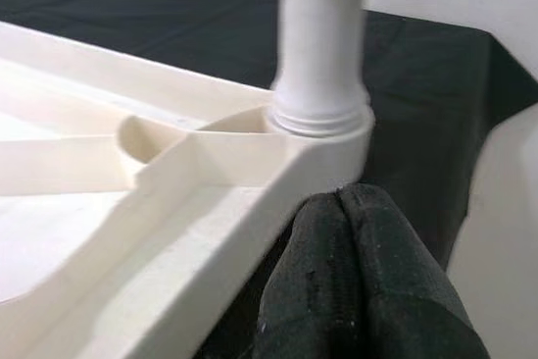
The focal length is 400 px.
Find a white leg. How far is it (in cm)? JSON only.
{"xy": [321, 99], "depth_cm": 22.6}
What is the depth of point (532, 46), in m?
0.454
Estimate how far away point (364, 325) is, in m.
0.061
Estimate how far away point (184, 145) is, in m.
0.219
